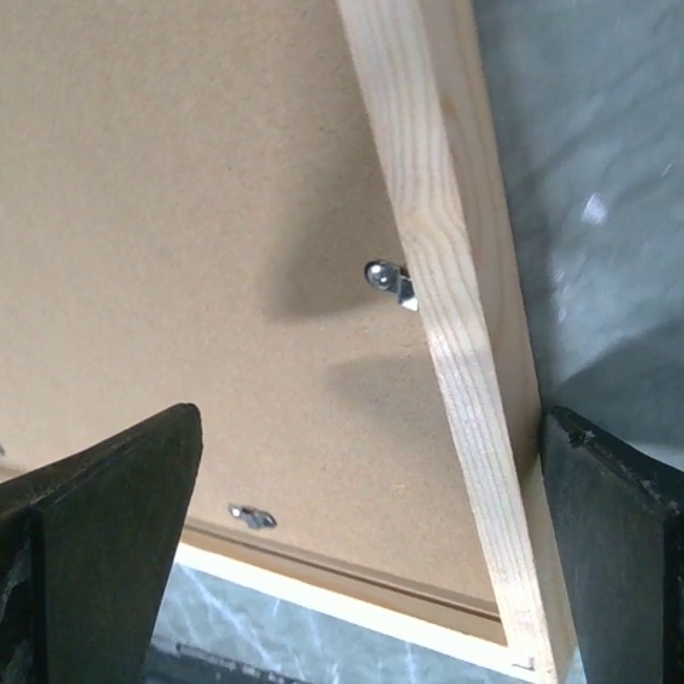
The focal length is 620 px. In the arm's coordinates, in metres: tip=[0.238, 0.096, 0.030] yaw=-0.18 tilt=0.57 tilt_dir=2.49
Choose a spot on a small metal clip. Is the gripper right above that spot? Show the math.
Small metal clip: pixel (388, 277)
Where the gripper would land: (398, 383)
Gap right in the picture ≈ -0.003 m
Gap up in the picture ≈ 0.031 m
Picture right, in the arm's axes = (cos(yaw), sin(yaw)) = (cos(-0.18), sin(-0.18)) = (0.984, -0.179)
Picture up, in the arm's axes = (-sin(yaw), cos(yaw)) = (0.179, 0.984)
Move = gap right × picture right + gap up × picture up = -0.003 × (0.984, -0.179) + 0.031 × (0.179, 0.984) = (0.003, 0.031) m
Target = tip + move = (0.238, 0.096) + (0.003, 0.031) = (0.241, 0.127) m
Distance to move = √(0.003² + 0.031²) = 0.031 m
Lined up (within 0.02 m)? 0.031 ≥ 0.02, so no
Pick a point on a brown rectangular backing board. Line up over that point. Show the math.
Brown rectangular backing board: pixel (86, 221)
Where the gripper would land: (398, 383)
Gap right in the picture ≈ -0.105 m
Gap up in the picture ≈ 0.024 m
Picture right, in the arm's axes = (cos(yaw), sin(yaw)) = (cos(-0.18), sin(-0.18)) = (0.984, -0.179)
Picture up, in the arm's axes = (-sin(yaw), cos(yaw)) = (0.179, 0.984)
Move = gap right × picture right + gap up × picture up = -0.105 × (0.984, -0.179) + 0.024 × (0.179, 0.984) = (-0.099, 0.042) m
Target = tip + move = (0.238, 0.096) + (-0.099, 0.042) = (0.139, 0.138) m
Distance to move = √((-0.099)² + 0.042²) = 0.108 m
Lined up before moving (within 0.02 m)? 0.108 ≥ 0.02, so no
